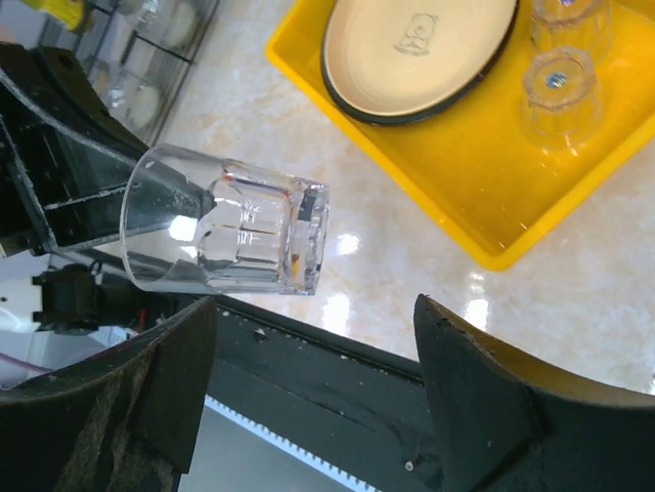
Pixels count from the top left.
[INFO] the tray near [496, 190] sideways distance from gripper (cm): right 16
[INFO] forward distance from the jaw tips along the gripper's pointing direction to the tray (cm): 20
